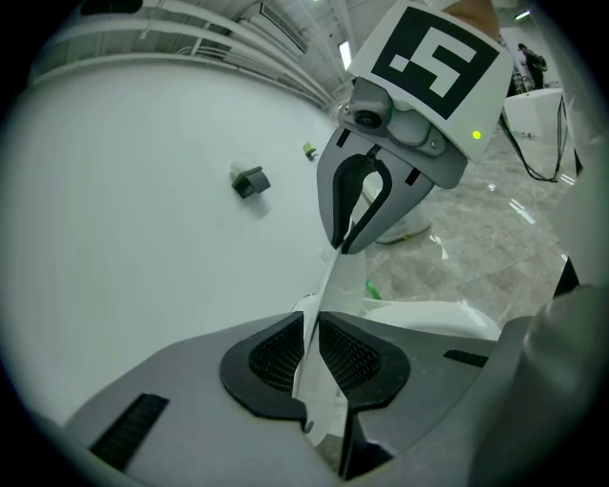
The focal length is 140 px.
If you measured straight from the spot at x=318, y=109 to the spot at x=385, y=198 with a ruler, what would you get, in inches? 192.1 in
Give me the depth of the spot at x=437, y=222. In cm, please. 100.3 cm
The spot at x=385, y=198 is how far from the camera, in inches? 4.2 in
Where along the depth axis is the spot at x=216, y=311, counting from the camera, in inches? 17.8 in
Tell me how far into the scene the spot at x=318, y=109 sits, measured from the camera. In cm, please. 325.3 cm
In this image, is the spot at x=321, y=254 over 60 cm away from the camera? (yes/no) yes
